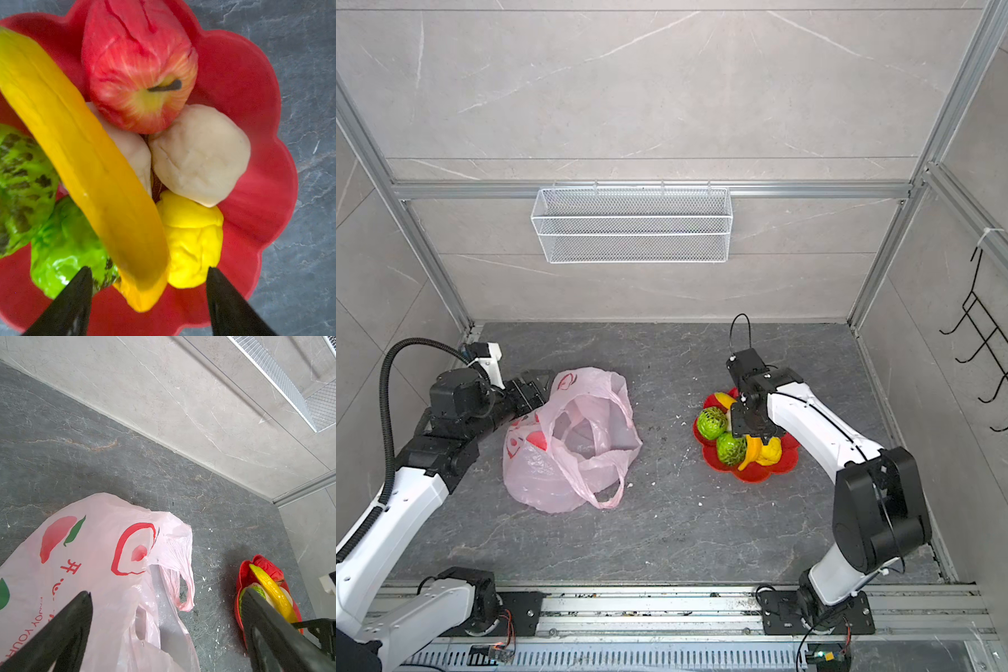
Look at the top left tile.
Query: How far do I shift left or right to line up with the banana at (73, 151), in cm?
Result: left by 3.3 cm
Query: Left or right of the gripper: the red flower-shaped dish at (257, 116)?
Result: right
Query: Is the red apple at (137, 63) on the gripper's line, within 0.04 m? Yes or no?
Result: no
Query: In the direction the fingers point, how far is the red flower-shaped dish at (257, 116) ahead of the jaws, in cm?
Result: 8.5 cm
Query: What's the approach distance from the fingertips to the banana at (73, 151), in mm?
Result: 16 mm
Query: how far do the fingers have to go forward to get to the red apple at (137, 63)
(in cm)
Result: 3.7 cm
